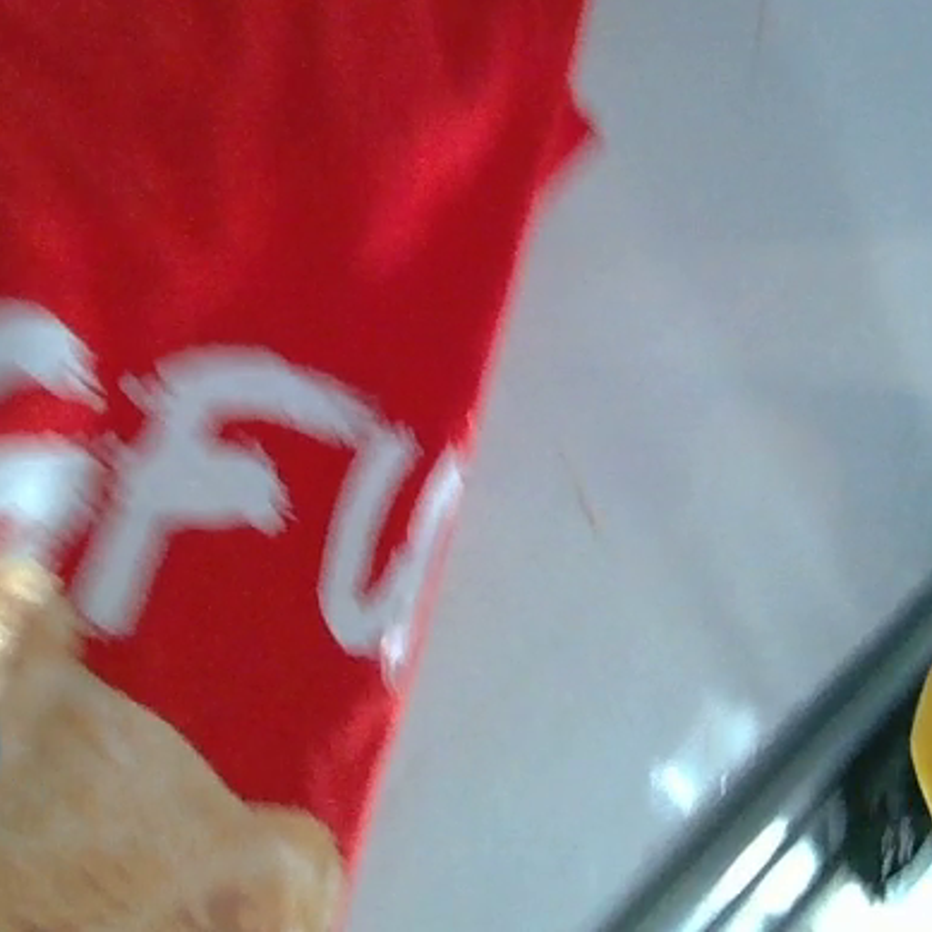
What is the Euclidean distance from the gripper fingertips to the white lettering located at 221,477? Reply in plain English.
From the end effector fingertips to the white lettering located at 221,477 it is 4.5in.

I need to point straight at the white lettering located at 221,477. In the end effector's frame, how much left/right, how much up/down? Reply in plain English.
The sideways and vertical offset from the gripper's axis to the white lettering located at 221,477 is 1.8in to the left and 1.4in down.

